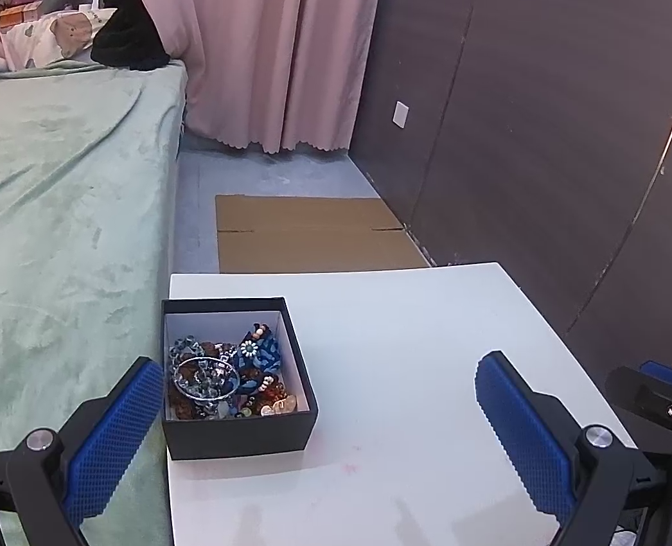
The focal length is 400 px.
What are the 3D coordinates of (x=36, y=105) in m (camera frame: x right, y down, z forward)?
(-0.823, -0.446, 0.777)

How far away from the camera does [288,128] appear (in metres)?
1.666

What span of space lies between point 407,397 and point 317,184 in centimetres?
138.1

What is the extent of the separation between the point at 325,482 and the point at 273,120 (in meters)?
1.579

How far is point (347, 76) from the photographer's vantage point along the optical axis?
1.580 meters

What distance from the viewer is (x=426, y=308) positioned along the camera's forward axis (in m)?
0.447

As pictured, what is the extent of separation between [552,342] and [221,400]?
0.383 meters

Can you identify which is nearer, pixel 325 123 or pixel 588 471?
pixel 588 471

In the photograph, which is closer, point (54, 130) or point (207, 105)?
point (54, 130)

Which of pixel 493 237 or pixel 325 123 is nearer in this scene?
pixel 493 237

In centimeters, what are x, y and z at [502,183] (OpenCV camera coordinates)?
(44.5, -23.1, 96.8)

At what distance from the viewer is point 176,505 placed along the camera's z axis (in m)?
0.223

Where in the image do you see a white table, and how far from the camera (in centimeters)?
(403, 336), 40.6 centimeters

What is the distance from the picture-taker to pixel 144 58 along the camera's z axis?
113.0 cm

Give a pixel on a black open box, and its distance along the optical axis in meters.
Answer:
(238, 438), 0.248 meters

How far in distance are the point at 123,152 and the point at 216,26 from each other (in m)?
1.041

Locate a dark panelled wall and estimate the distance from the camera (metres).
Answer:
[577,92], 0.687 metres

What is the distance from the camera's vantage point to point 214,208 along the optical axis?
134.5cm

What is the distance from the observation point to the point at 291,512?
9.50 inches

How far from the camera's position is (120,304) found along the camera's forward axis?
359 mm
